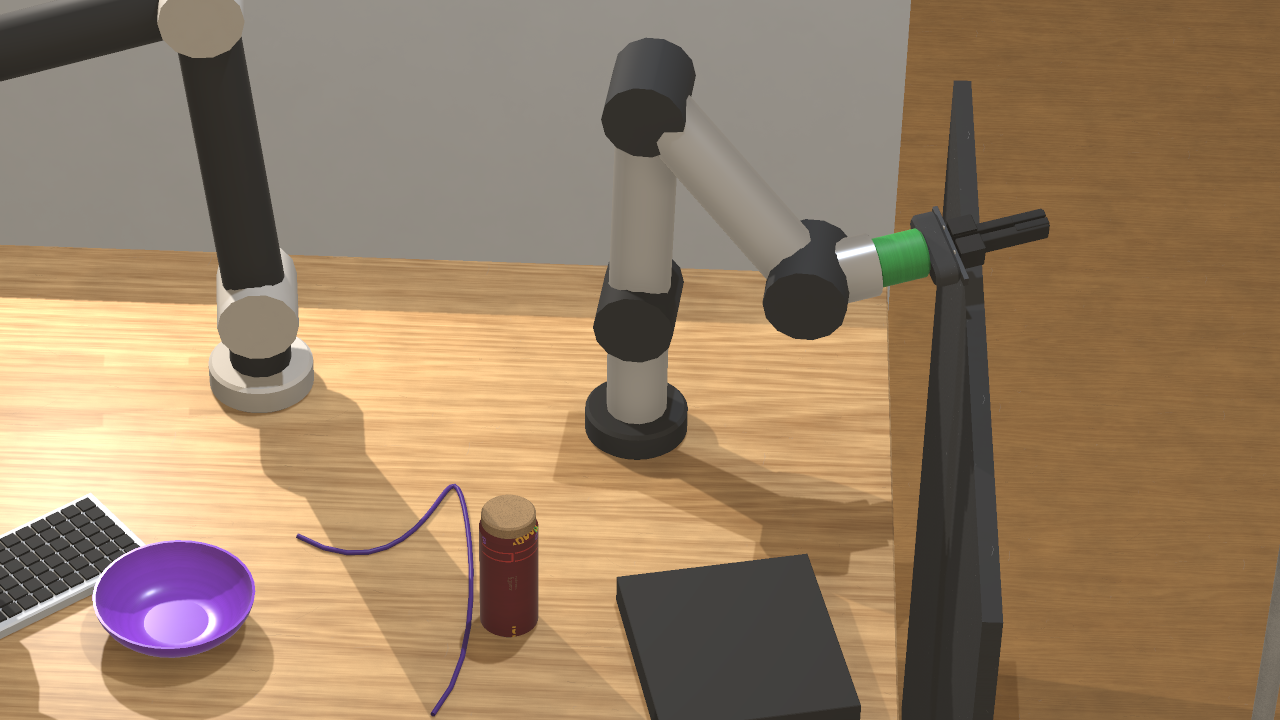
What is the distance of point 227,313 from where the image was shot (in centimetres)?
419.8

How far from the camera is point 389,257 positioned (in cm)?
462.8

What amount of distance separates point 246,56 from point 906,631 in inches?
49.23

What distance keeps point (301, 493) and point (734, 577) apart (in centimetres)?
50.0

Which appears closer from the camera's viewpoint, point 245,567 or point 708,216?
point 245,567

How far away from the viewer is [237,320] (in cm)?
420.5

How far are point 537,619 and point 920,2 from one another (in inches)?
97.56

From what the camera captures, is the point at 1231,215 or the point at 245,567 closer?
the point at 245,567

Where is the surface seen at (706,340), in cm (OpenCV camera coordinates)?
(7.7, -2.3, 439.9)

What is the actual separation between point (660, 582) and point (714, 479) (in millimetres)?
221

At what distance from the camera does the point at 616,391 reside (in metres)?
4.206

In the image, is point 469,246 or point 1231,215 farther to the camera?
point 1231,215

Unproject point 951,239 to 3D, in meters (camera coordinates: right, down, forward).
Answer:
(0.327, -0.126, 4.001)

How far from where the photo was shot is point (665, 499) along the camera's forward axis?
4.179 metres

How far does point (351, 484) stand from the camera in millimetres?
4189

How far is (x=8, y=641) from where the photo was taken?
156.82 inches

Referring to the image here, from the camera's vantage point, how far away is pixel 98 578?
13.114 feet
